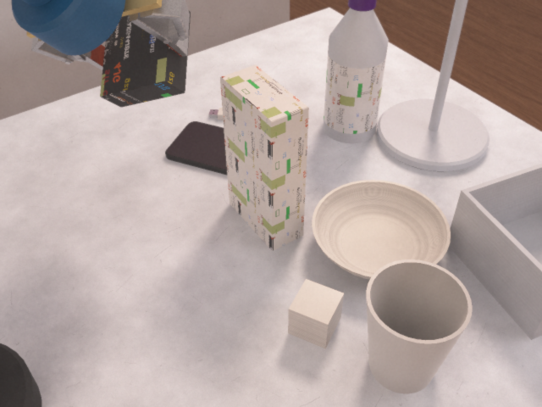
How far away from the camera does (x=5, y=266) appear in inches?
23.66

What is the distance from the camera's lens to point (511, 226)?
63.2 centimetres

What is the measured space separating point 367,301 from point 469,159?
1.038ft

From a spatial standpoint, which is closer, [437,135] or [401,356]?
[401,356]

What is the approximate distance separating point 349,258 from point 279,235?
0.240ft

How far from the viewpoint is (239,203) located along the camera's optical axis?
639 mm

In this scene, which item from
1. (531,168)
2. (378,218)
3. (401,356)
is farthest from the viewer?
(378,218)

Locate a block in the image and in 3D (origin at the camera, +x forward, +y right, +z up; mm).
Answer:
(315, 313), at (513, 38, -94)

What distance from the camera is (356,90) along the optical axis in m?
0.687

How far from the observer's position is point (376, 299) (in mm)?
487

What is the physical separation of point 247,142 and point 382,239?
0.177m

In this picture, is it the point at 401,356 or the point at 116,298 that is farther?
the point at 116,298

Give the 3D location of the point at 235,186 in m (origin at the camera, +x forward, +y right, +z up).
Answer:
(0.629, -0.038, 0.018)

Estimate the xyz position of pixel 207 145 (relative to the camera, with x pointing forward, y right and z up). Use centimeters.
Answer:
(72.7, -7.7, 7.0)

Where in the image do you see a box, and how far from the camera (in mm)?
(140,67), 526 mm

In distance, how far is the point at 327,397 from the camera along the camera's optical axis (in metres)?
0.496

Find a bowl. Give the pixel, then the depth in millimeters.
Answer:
(378, 226), 632 millimeters

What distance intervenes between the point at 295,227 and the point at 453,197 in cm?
19.0

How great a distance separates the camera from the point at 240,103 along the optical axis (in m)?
0.537

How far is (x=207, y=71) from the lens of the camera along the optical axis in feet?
2.833
